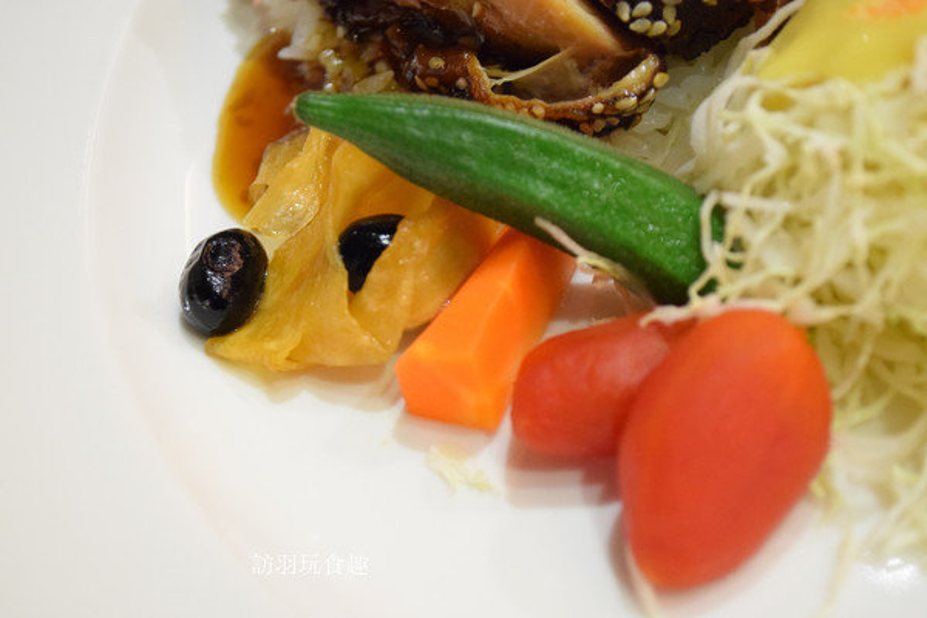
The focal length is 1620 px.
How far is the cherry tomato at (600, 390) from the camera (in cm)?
25.4
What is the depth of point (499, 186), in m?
0.26
